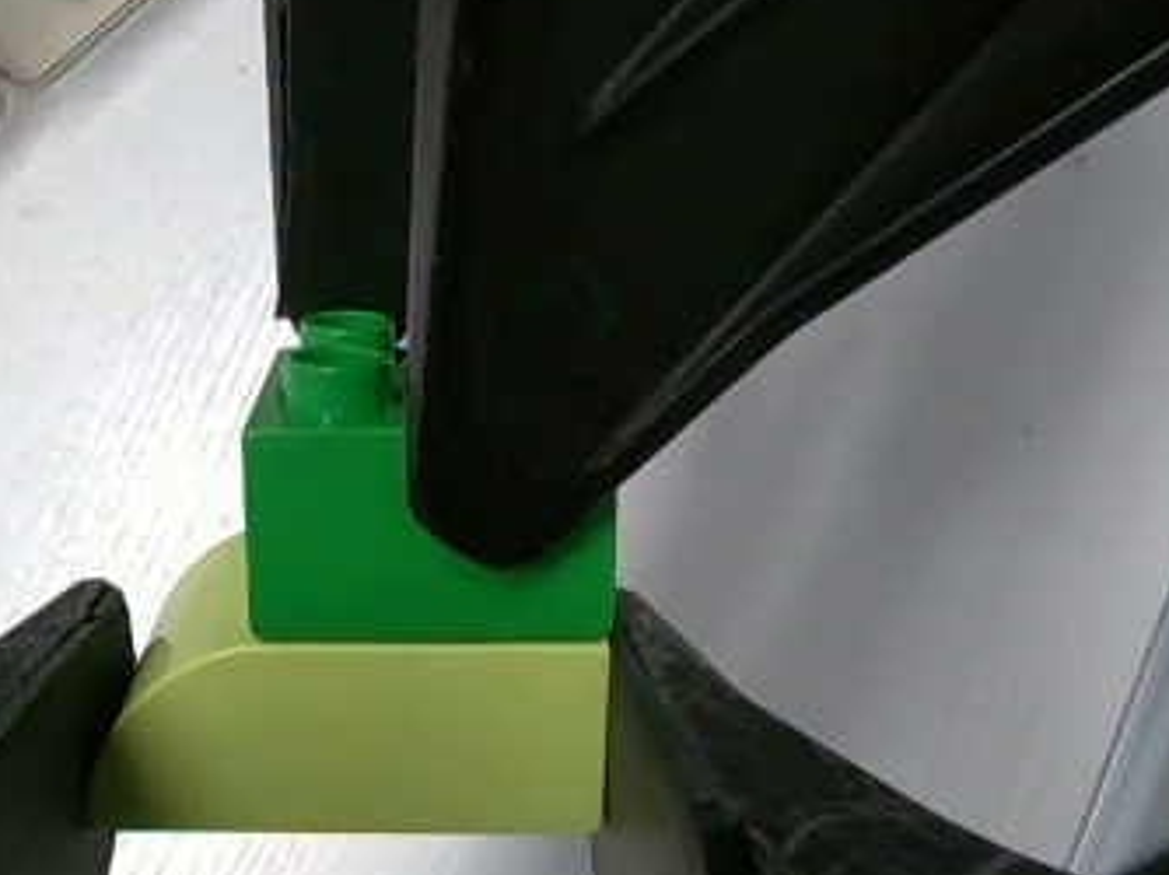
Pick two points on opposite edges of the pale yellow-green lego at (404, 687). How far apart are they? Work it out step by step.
Real size ≈ 4.1 cm
Endpoints: (137, 681), (602, 693)
Apparent size = √((602 − 137)² + (693 − 681)²) = 465 px
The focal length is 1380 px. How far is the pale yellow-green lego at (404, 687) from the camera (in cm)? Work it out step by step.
Depth = focal length × real size / apparent size = 1380 × 4.1 / 465 = 12.2 cm
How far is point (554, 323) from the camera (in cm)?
9.9
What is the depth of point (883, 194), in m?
0.100
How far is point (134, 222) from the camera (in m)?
0.338
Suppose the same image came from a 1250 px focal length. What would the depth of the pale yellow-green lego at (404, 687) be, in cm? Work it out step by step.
Depth = focal length × real size / apparent size = 1250 × 4.1 / 465 = 11.0 cm
